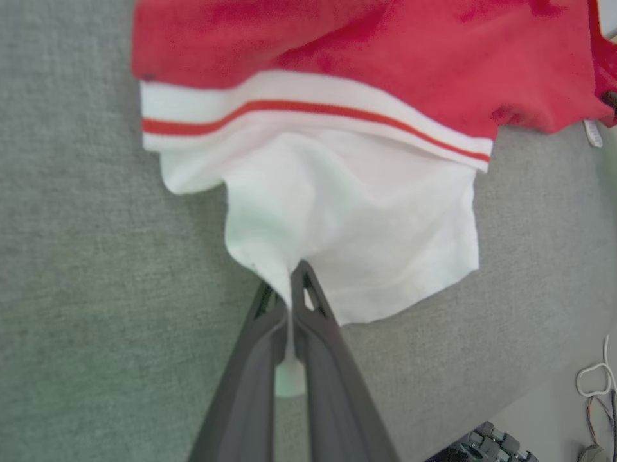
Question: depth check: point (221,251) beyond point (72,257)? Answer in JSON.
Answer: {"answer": true}

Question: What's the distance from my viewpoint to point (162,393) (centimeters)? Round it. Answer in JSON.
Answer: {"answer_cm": 9}

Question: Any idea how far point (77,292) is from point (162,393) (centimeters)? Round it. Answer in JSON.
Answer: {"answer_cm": 4}

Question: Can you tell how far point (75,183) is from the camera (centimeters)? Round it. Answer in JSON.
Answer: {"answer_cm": 9}

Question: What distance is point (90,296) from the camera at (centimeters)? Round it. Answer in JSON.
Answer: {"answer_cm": 8}

